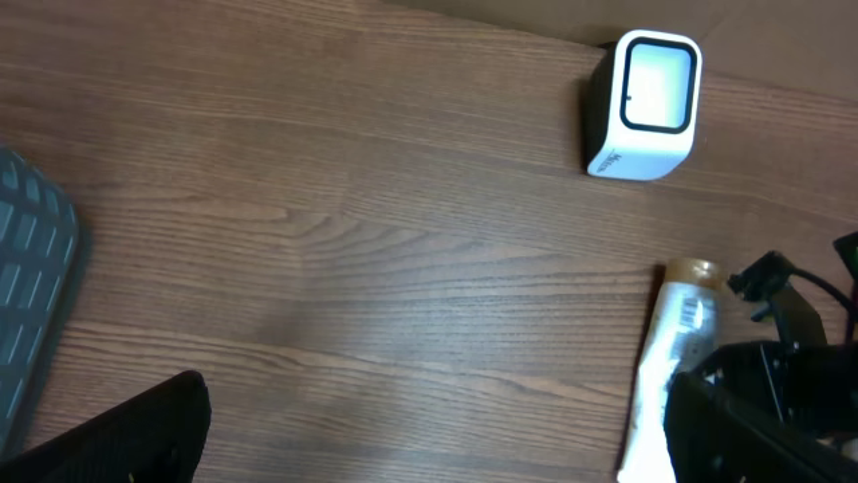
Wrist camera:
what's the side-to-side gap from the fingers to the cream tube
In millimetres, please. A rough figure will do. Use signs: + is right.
+230

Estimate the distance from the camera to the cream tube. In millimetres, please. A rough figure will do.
401

